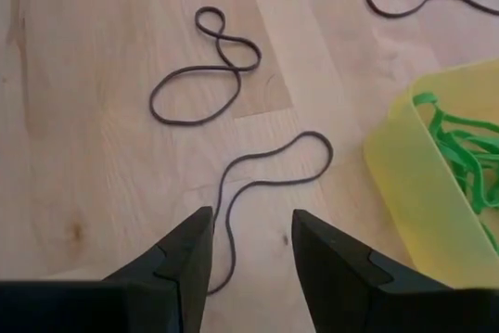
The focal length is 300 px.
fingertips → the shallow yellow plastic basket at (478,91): 0.201 metres
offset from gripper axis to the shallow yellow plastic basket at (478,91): right by 0.161 metres, up by 0.033 metres
